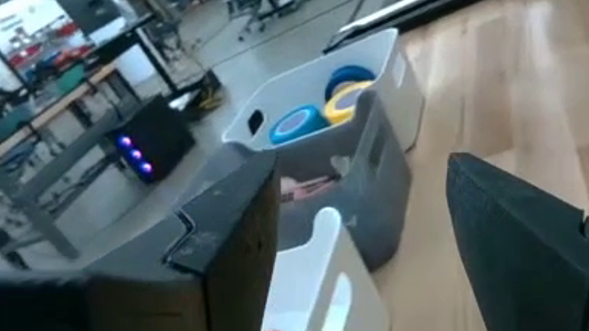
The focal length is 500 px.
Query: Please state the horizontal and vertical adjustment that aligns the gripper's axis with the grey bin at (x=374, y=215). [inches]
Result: right by 0.8 inches, down by 5.6 inches
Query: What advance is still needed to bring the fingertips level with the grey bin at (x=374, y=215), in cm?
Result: roughly 20.0 centimeters
